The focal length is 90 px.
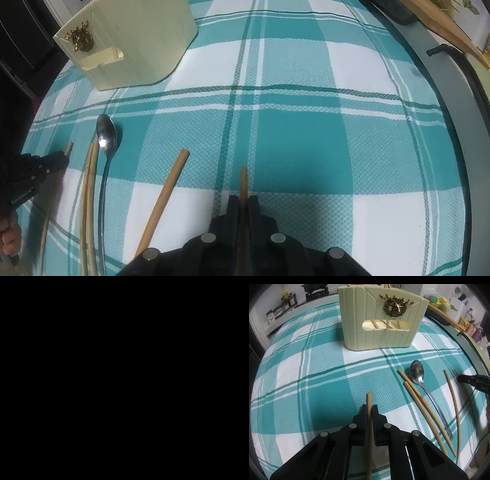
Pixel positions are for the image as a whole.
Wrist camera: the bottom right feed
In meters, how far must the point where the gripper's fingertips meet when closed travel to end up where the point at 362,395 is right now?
0.021

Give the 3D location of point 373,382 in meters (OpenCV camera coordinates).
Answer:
(0.007, -0.002, 0.145)

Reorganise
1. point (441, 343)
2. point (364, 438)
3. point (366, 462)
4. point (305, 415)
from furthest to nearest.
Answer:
point (441, 343), point (305, 415), point (366, 462), point (364, 438)

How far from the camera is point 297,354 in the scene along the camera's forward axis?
0.168 metres

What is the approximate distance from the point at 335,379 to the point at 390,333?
0.415 feet

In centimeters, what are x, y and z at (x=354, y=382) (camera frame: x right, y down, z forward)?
(-2.3, -0.2, 14.4)

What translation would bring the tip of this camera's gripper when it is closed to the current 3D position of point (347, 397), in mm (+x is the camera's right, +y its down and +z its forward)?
(-31, -15, 2)

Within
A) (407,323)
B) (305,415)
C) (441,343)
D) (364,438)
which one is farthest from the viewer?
(441,343)

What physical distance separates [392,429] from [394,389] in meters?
0.077

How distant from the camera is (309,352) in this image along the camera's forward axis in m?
0.171

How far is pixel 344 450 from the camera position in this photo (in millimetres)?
52

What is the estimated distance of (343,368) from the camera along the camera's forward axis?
15.4 centimetres

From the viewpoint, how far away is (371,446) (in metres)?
0.103

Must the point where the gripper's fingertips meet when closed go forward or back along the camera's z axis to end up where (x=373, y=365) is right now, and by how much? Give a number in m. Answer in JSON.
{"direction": "forward", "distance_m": 0.030}

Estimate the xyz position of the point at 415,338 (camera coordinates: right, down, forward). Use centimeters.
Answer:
(13.1, -12.5, 21.3)

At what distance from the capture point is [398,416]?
0.401 feet

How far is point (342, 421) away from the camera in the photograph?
116mm

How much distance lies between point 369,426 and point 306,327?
0.355 metres

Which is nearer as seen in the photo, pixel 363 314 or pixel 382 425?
pixel 382 425

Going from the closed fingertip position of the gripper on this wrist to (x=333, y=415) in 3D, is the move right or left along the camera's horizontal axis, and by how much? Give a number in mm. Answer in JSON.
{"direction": "left", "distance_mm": 49}

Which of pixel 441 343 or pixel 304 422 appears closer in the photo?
pixel 304 422

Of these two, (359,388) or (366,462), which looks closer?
(366,462)

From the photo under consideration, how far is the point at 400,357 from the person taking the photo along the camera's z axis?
0.174m

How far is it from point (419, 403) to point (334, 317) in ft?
1.167

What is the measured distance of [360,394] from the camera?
135mm

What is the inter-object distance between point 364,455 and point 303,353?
0.761ft

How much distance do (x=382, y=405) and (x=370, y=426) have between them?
0.110ft
